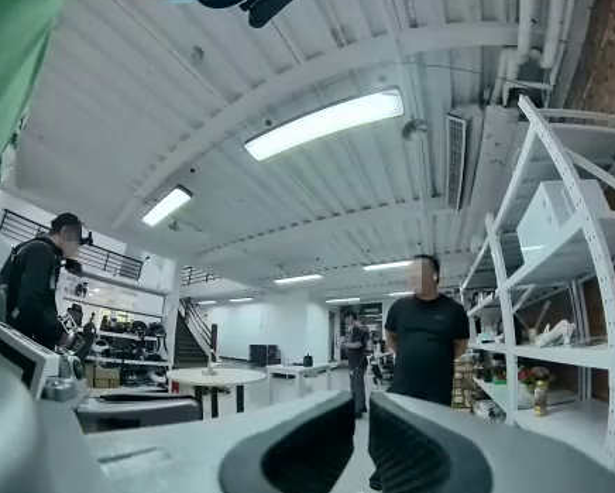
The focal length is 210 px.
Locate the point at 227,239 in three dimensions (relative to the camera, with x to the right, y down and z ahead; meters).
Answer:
(-1.528, -0.158, 4.162)

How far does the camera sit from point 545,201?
1.758ft

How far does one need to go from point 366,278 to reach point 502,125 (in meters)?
4.323

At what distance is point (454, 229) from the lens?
3.108 meters

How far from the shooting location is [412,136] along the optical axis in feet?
4.500

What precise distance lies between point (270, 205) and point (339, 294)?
3196 millimetres

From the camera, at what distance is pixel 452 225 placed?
301.3cm

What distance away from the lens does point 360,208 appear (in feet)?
9.745

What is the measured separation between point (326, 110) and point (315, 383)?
17.807 feet

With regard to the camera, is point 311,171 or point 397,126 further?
point 311,171

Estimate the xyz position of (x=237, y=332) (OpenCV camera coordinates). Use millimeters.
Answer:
(-2150, 2452, 6017)

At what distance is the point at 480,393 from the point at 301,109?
12.513ft

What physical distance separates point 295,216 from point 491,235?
2.635 m

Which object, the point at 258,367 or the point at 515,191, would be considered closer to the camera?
the point at 515,191

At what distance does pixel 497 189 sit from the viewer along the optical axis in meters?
1.674

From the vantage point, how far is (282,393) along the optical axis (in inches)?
152.35

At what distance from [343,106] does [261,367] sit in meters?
6.078

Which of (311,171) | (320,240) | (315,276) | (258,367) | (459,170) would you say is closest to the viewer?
(459,170)

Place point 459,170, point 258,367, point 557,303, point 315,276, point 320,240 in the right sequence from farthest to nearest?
point 258,367 > point 315,276 > point 320,240 > point 459,170 > point 557,303

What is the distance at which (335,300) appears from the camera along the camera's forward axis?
5345mm

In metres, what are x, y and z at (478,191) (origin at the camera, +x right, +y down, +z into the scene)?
(1.739, -0.666, 1.781)

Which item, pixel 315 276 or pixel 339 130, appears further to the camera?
pixel 315 276

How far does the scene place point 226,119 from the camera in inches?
67.63
